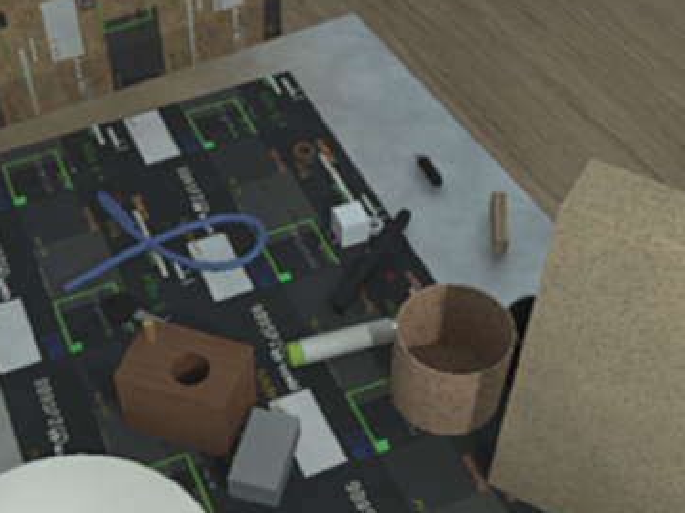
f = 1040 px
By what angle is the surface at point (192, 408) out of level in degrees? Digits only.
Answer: 89
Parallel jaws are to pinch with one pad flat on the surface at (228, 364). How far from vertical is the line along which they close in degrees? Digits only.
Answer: 0
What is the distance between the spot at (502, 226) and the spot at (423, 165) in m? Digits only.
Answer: 0.09
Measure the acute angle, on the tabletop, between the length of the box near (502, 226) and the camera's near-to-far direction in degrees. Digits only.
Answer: 2
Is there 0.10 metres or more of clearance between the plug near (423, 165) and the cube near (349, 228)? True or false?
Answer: false
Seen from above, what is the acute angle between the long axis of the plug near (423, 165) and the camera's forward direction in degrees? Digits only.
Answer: 25
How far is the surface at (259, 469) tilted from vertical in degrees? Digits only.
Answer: 90
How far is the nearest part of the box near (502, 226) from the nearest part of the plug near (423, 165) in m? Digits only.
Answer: 0.04
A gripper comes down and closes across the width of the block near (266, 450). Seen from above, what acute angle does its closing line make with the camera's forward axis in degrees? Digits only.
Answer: 76
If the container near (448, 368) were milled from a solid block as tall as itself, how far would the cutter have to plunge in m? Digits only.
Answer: 0.06
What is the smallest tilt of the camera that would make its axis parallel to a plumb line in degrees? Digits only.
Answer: 42
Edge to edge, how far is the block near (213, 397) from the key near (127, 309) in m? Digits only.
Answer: 0.03
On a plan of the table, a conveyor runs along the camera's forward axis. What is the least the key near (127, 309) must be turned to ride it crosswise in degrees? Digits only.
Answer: 28
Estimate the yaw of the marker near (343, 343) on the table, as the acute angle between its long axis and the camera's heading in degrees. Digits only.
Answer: 70
